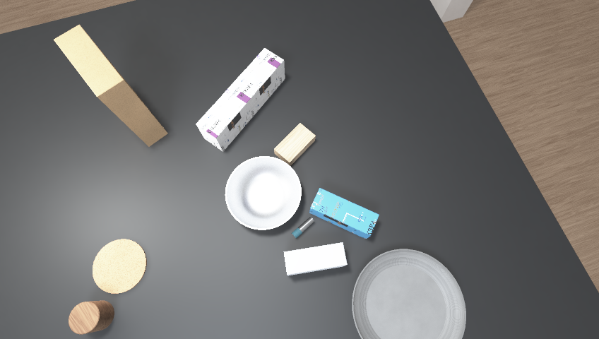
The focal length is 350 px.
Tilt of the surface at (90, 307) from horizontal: 1°
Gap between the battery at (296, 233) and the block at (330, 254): 3 centimeters
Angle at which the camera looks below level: 71°
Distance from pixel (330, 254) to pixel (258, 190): 20 centimeters
